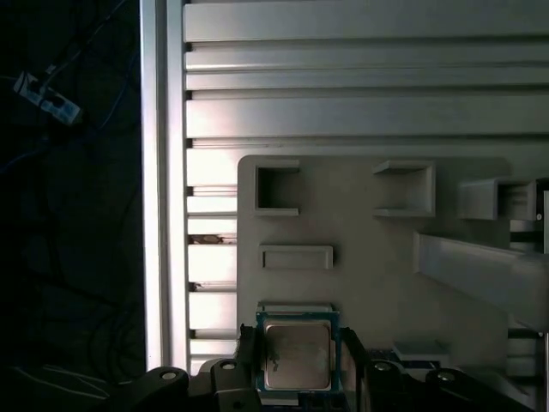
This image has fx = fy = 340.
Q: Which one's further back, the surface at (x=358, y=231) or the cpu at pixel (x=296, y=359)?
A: surface at (x=358, y=231)
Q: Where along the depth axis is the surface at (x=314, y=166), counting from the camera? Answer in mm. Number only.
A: 271
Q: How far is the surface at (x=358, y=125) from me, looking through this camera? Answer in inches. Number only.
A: 10.9
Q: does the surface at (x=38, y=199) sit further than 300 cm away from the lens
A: no
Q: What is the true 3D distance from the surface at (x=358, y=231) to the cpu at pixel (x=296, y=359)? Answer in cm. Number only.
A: 14.2
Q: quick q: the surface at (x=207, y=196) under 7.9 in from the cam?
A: no
